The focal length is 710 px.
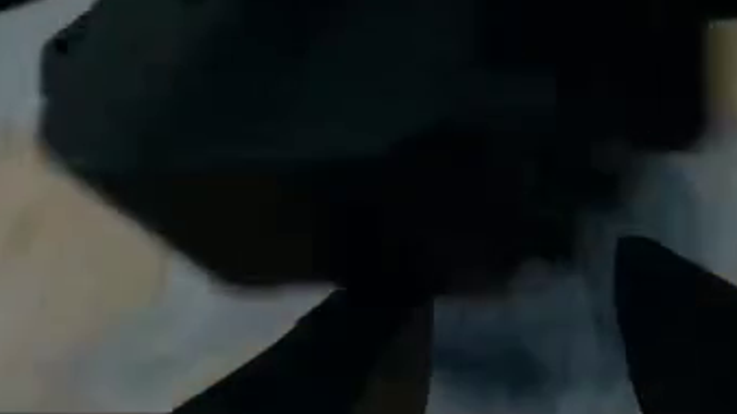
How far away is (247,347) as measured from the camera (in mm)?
287

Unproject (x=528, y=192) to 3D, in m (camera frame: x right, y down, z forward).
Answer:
(0.016, -0.001, 0.070)

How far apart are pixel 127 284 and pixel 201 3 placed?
10.45 inches

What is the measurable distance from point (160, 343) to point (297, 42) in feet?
0.824

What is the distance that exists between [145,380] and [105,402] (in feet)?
0.051

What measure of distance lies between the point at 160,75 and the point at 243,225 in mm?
18

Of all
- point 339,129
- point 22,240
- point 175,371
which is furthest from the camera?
point 22,240

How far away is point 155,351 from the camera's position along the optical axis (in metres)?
0.295

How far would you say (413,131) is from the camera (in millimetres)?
63

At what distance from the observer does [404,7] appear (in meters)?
0.065

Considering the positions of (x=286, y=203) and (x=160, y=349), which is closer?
(x=286, y=203)

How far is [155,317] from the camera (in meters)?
0.306

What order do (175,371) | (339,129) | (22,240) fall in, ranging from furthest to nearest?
1. (22,240)
2. (175,371)
3. (339,129)

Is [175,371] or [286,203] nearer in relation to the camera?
[286,203]

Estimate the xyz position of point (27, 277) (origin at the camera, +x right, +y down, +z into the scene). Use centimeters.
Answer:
(-15.0, 3.1, 33.7)

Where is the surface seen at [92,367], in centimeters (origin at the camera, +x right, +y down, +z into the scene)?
(-10.7, 6.2, 29.8)

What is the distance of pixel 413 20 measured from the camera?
6.4 centimetres

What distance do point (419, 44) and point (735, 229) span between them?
0.816 ft

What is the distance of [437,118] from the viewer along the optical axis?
0.062 m

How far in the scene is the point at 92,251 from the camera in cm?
33.8

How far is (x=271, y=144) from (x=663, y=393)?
5.7cm

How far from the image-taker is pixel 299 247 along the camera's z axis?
0.081m

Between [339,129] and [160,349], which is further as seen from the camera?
[160,349]
